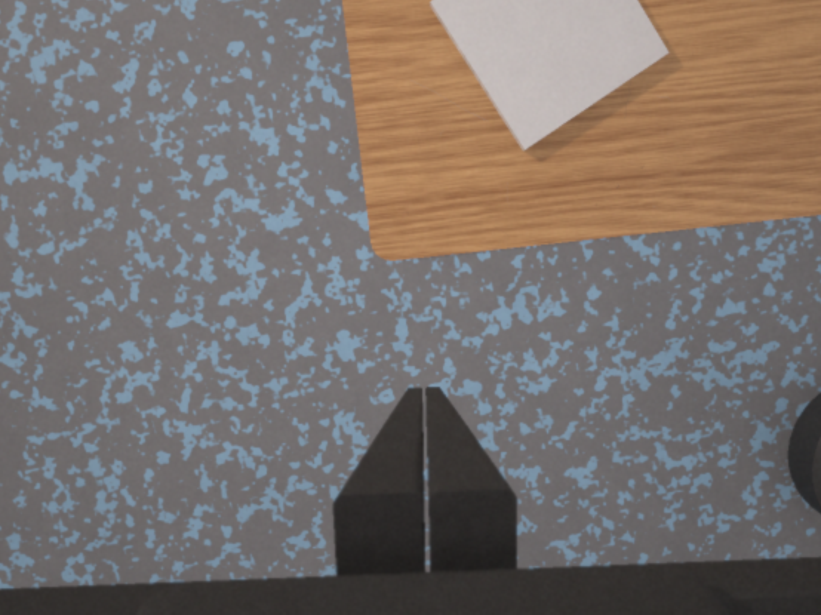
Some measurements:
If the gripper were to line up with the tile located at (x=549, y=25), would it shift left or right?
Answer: Right
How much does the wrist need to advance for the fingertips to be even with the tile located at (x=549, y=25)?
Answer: 0.134 m
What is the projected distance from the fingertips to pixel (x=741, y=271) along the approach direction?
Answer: 0.134 m
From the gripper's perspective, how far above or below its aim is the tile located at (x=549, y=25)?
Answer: Up: 0.149 m
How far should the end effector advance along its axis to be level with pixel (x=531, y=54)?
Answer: 0.134 m
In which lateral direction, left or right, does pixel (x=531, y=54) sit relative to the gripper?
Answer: Right
